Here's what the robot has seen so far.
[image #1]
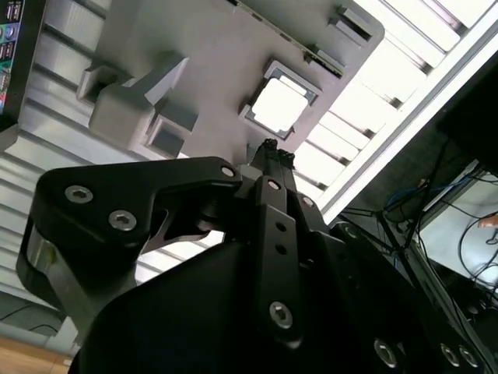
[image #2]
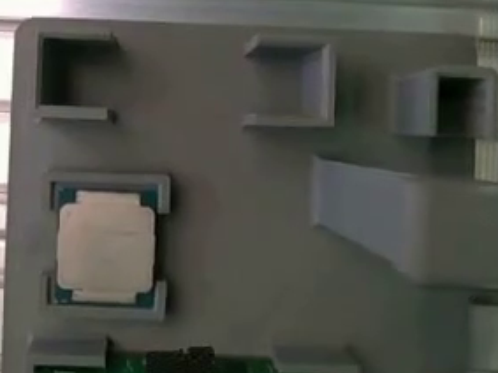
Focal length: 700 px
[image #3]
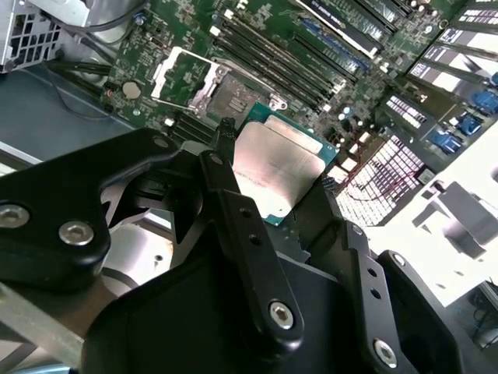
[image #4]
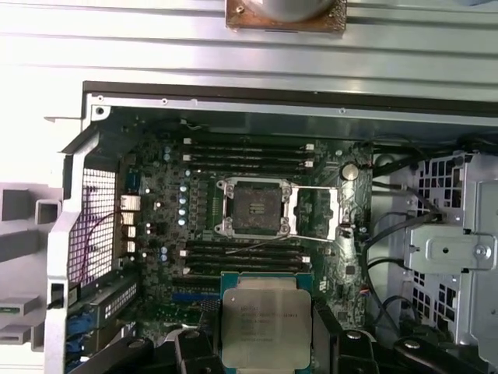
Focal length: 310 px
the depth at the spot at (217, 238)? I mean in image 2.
33.2 centimetres.

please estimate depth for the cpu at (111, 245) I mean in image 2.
31.1 centimetres.

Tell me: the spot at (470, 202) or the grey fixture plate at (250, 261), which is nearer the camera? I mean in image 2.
The spot at (470, 202).

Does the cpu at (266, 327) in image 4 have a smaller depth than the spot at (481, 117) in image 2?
Yes.

